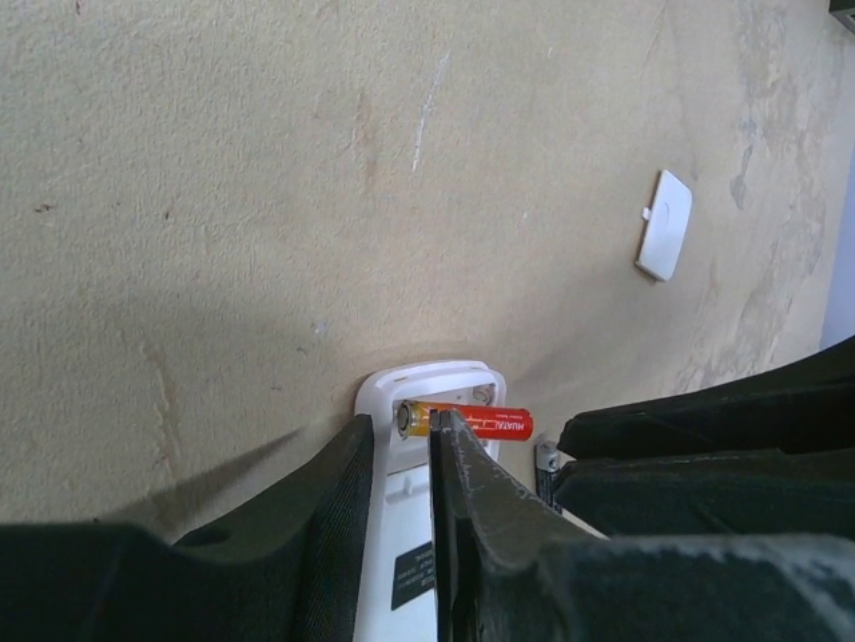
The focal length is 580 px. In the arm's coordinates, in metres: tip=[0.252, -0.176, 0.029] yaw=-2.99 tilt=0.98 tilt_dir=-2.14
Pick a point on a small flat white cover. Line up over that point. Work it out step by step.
Small flat white cover: pixel (665, 244)
Going straight down, the gripper lands at: (356, 401)
Offset right in the image ≈ 0.189 m
Offset up in the image ≈ 0.042 m
Image right, in the arm's axes = (cos(yaw), sin(yaw)) = (cos(-2.99), sin(-2.99)) = (-0.989, -0.151)
Image up, in the arm's axes = (-sin(yaw), cos(yaw)) = (0.151, -0.989)
Move = offset right * image right + offset up * image up = 0.189 * (-0.989, -0.151) + 0.042 * (0.151, -0.989) = (-0.181, -0.070) m
Target = tip + move = (0.252, -0.176) + (-0.181, -0.070) = (0.071, -0.246) m
Distance to move = sqrt((-0.181)^2 + (-0.070)^2) = 0.194 m
Lined up already (within 0.02 m)? 0.194 >= 0.02, so no
